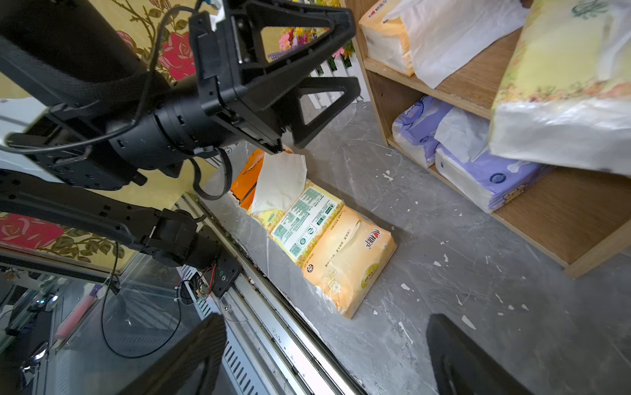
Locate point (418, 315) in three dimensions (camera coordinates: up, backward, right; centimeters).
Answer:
(-14.4, -29.3, 12.7)

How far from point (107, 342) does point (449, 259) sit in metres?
0.75

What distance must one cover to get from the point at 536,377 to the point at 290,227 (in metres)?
0.34

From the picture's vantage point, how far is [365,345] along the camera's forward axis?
11.90 inches

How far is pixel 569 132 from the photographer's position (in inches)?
5.21

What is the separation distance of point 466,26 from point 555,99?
0.509ft

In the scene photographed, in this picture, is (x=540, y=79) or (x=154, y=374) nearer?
(x=154, y=374)

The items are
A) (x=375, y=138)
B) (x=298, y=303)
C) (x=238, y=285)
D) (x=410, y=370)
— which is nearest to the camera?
(x=410, y=370)

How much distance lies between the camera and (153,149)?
0.18 meters

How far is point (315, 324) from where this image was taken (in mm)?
343

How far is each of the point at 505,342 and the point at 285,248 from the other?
300mm

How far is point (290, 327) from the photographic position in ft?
1.20

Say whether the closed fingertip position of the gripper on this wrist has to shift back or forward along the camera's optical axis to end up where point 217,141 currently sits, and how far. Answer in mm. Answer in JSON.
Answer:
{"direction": "forward", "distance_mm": 87}

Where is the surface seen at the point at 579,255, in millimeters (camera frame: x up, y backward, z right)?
(-58, -239, 279)

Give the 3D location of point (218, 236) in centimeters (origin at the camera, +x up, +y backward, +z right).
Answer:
(-8.5, -53.2, -25.0)

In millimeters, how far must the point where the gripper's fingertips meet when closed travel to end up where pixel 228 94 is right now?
126

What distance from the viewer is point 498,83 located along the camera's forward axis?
206 millimetres

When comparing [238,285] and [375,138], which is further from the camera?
[375,138]

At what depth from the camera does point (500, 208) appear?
0.29m

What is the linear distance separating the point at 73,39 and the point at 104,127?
62 millimetres

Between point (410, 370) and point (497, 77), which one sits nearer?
point (497, 77)

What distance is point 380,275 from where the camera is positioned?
33.8 centimetres

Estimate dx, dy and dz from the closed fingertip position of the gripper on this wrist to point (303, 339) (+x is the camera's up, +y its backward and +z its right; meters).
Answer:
(-0.150, -0.243, -0.029)

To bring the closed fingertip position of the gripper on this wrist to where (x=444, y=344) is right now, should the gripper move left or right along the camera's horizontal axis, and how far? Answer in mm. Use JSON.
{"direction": "right", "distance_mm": 46}

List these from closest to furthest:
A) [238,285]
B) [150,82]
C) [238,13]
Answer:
[238,13] → [150,82] → [238,285]

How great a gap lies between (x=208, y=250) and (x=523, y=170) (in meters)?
0.53

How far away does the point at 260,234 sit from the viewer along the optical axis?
1.571ft
